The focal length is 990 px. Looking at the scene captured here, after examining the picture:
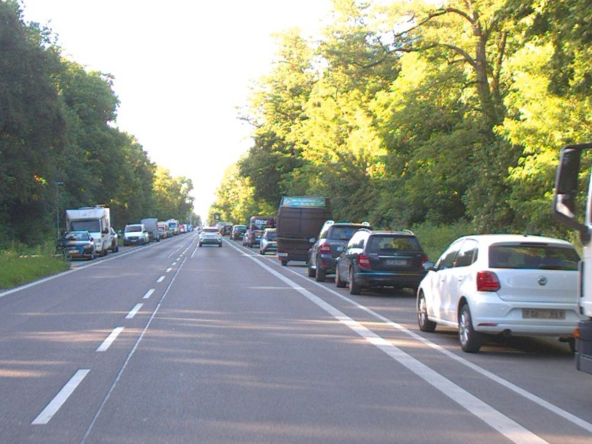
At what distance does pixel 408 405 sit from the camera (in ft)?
28.6

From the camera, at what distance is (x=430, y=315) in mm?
15088

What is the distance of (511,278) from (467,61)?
2870 cm

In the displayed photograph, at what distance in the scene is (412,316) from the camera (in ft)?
58.2

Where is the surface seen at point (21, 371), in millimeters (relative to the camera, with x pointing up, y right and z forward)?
(-1523, -2913, 10345)

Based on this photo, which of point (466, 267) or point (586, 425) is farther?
point (466, 267)

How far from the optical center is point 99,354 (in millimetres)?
11655

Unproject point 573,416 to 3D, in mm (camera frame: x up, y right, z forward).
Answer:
(-1530, 2286, 8388)

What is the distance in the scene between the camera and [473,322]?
1250cm

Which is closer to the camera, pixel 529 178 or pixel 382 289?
pixel 382 289

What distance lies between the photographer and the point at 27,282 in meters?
28.1

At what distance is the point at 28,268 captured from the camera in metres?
28.9

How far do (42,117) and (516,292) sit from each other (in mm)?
40445

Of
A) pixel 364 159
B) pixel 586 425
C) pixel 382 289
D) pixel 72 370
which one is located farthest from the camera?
pixel 364 159

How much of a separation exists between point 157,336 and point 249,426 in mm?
6152

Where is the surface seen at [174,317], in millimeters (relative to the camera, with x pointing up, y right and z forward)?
(-1513, -2020, 16353)

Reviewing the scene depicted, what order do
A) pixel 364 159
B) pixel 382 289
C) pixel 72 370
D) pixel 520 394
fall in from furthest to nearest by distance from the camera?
pixel 364 159 → pixel 382 289 → pixel 72 370 → pixel 520 394

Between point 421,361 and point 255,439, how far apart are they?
15.3 ft

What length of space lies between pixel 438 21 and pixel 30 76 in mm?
20672

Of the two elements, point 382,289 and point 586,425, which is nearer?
point 586,425

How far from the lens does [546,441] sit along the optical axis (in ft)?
24.3

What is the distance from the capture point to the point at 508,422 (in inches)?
318

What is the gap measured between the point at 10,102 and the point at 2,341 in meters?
36.8
